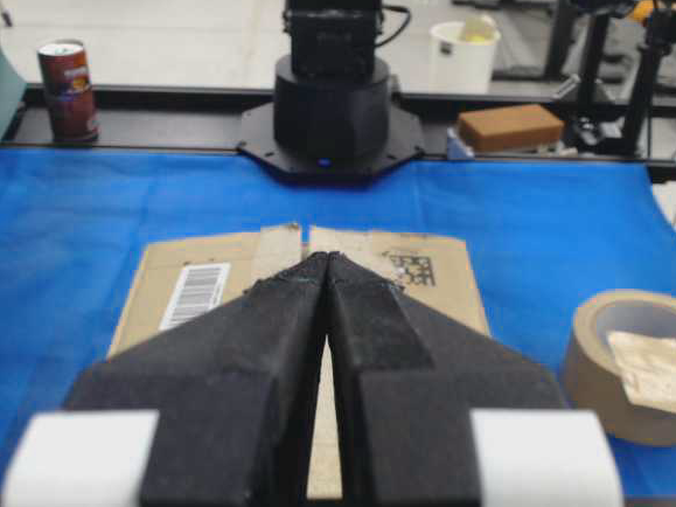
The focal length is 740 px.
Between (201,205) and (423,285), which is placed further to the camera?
(201,205)

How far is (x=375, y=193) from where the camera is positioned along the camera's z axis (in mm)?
744

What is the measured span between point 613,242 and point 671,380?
0.811ft

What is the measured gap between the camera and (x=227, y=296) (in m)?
0.414

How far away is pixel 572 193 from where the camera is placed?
2.545ft

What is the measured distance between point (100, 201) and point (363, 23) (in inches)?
12.19

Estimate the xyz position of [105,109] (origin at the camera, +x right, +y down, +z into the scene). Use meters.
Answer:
(-0.282, -0.175, 0.895)

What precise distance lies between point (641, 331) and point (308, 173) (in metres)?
0.347

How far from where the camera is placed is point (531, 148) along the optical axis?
86.2 centimetres

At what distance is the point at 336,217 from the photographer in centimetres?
70.0

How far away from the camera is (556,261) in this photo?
670 millimetres

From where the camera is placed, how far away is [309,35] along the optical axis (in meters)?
0.738

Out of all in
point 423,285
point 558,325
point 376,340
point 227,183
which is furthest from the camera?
point 227,183

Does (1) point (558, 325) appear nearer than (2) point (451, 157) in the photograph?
Yes

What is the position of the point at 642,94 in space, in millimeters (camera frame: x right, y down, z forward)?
(340, -178, 833)

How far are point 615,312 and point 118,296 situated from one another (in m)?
0.377

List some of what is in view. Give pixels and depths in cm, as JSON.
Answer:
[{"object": "can", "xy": [68, 88], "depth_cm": 82.8}, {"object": "brown block", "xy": [510, 126], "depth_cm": 85.6}]

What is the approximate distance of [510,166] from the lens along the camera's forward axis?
0.819m
